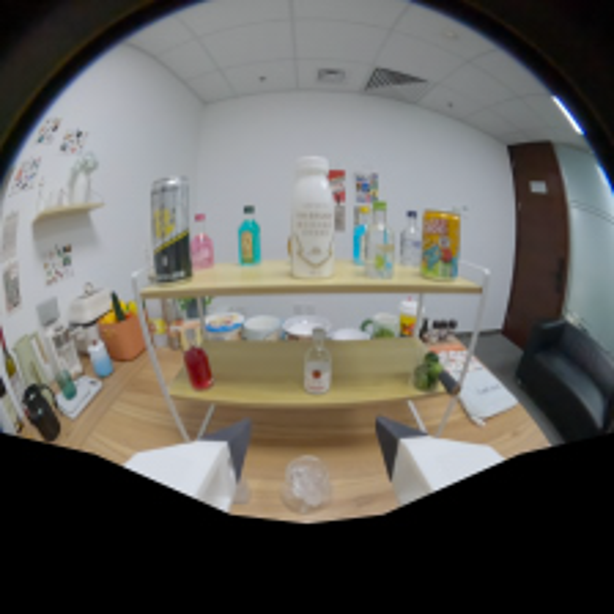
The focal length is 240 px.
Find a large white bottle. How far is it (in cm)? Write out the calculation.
Position in the image: (313, 217)
Endpoints: (291, 216), (333, 216)
Size in the image = 333 − 291 = 42 px
Real size ≈ 4.7 cm
Distance = focal length × real size ÷ size in the image = 240 × 4.7 ÷ 42 = 26.9 cm
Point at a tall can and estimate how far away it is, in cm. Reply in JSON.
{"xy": [171, 228], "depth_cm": 25.4}
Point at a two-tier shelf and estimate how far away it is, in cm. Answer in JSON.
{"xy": [313, 286], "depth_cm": 26.5}
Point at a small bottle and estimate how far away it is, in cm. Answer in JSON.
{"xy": [319, 363], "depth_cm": 31.9}
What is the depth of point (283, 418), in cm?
49.1
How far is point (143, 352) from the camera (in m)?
0.729
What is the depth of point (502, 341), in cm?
219.3
